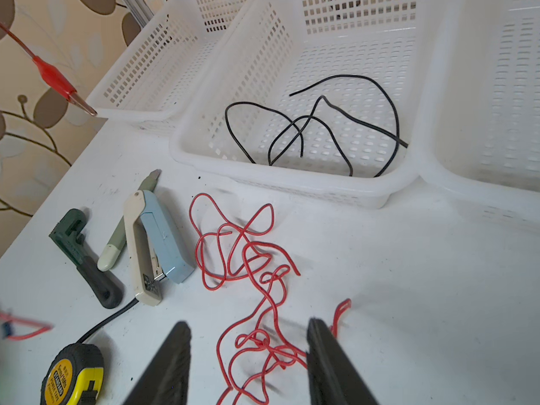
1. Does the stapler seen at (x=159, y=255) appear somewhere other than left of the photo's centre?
no
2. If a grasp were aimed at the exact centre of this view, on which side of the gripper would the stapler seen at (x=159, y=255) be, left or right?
left
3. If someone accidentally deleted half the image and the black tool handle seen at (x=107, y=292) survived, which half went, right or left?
right
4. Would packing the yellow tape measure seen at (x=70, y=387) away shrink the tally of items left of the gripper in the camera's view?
yes
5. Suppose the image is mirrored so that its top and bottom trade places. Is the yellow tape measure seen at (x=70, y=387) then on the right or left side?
left
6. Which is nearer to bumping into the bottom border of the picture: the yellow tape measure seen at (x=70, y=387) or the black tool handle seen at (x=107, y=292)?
the yellow tape measure
